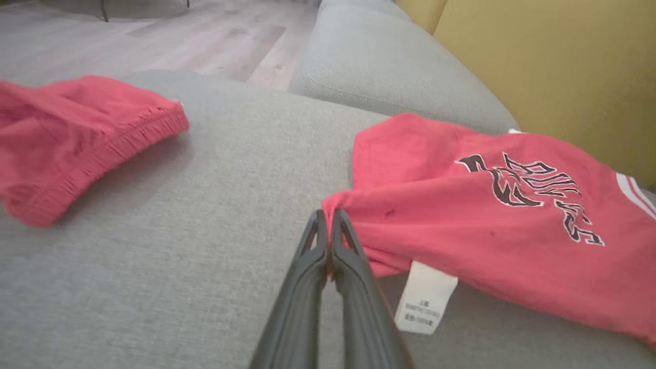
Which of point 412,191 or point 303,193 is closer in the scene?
point 412,191

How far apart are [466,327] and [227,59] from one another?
5.043 feet

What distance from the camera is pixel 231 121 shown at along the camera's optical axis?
265 mm

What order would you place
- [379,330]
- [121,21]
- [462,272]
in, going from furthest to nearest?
[121,21] → [462,272] → [379,330]

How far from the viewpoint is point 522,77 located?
66.3 cm

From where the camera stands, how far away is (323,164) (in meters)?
0.24

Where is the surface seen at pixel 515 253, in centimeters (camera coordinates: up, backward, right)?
(-4.1, -17.2, 13.2)

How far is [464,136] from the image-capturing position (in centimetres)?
33.3

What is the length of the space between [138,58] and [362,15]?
1.02m

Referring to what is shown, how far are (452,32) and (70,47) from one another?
5.659ft

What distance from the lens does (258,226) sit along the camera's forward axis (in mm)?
177

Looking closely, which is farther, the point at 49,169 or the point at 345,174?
the point at 345,174

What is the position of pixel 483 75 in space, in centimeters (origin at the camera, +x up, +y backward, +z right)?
(40.6, -83.0, 52.6)

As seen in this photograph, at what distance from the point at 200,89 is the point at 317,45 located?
44.4 cm

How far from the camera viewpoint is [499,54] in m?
0.77

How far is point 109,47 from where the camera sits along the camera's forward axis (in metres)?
1.13

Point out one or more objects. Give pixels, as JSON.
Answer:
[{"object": "garment", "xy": [492, 215]}]

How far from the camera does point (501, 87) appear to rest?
2.397ft
